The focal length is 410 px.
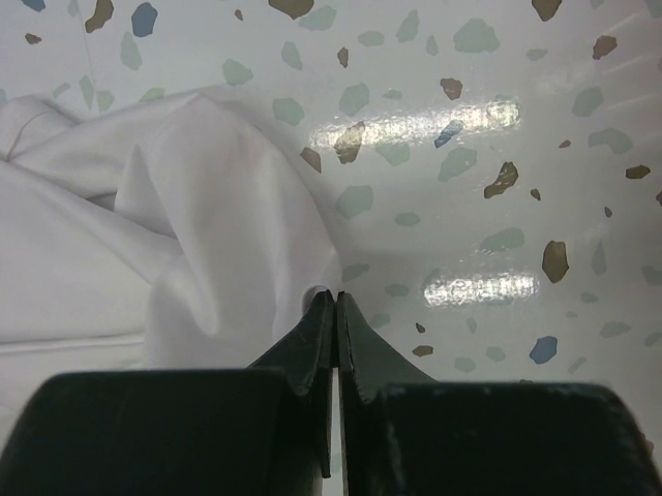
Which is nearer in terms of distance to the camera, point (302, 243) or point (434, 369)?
point (302, 243)

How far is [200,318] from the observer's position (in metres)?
0.202

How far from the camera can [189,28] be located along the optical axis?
19.0cm

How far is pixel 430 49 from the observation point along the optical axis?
0.183 meters

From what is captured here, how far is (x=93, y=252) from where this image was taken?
0.206 meters

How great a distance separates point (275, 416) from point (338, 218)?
0.552ft

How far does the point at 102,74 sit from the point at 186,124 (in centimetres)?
5.6

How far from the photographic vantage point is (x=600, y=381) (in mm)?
204

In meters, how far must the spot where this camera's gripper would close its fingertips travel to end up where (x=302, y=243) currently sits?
0.049

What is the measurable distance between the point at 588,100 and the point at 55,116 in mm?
252

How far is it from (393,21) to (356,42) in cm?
1.9

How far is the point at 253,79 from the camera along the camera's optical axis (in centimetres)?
19.2

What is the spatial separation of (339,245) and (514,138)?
0.096 m

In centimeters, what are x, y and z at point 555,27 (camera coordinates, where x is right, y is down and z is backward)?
(9.5, -10.0, -17.7)

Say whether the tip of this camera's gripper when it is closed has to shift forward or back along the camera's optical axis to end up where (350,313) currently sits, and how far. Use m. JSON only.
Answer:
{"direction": "back", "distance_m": 0.032}

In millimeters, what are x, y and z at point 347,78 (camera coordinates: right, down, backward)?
(4, -82, -188)

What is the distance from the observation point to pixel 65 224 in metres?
0.202

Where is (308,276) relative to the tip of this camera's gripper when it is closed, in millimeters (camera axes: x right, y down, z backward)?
(-13, -8, -39)

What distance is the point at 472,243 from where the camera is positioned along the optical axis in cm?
19.7

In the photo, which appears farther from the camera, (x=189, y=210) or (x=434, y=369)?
(x=434, y=369)

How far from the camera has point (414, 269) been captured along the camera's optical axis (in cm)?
20.2

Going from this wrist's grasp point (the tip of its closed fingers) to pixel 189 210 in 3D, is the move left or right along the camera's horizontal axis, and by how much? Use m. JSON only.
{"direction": "left", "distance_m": 0.067}

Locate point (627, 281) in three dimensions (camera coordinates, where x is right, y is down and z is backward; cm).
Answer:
(13.9, 1.3, -19.4)

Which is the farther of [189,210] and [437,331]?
[437,331]

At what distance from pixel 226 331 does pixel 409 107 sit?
0.453 ft
